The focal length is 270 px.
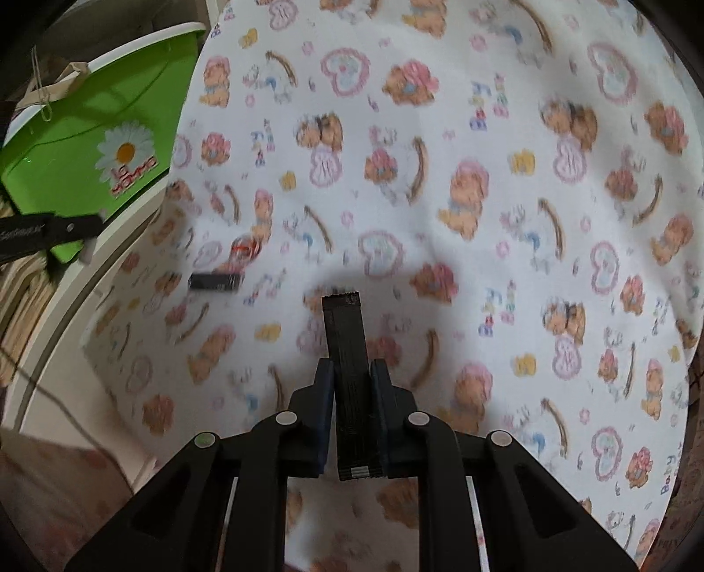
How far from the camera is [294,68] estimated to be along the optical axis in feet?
0.44

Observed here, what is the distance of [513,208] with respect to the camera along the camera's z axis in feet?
0.45

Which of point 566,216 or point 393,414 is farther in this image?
point 566,216

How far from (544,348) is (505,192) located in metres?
0.10

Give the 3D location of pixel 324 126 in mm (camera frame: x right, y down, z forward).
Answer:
(-19, -115, 157)

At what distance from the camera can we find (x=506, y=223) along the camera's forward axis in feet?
0.47

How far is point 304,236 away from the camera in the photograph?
0.21m

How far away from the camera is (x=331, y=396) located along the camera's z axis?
91mm

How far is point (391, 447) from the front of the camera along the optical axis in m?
0.07

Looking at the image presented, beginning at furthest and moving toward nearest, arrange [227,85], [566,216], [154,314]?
[154,314], [227,85], [566,216]

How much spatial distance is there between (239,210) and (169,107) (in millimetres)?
332

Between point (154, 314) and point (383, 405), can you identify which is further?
point (154, 314)

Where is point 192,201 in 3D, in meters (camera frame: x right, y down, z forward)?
(-0.163, -0.097, 0.230)

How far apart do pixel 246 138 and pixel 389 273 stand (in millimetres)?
157

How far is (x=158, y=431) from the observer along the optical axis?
130 mm

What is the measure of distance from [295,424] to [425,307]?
0.385 ft

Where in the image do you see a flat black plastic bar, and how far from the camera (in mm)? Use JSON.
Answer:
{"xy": [348, 374], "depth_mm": 112}

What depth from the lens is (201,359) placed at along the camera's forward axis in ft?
0.54
